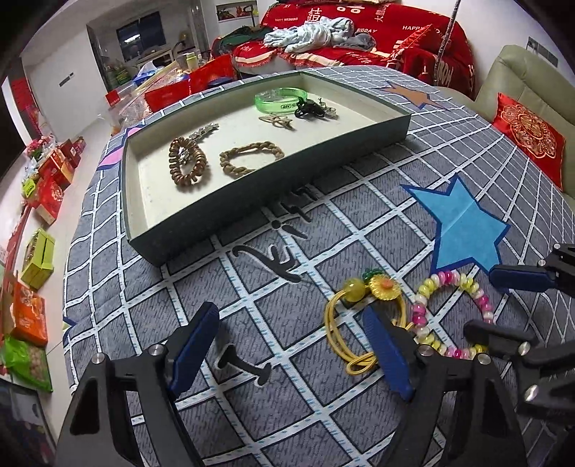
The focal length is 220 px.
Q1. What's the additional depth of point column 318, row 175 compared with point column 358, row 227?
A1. ~2.6cm

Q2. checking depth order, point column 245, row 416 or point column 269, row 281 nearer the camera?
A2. Point column 245, row 416

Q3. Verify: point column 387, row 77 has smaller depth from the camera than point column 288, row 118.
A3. Nope

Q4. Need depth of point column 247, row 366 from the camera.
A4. ~10.8cm

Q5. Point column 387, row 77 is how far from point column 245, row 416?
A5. ~63.5cm

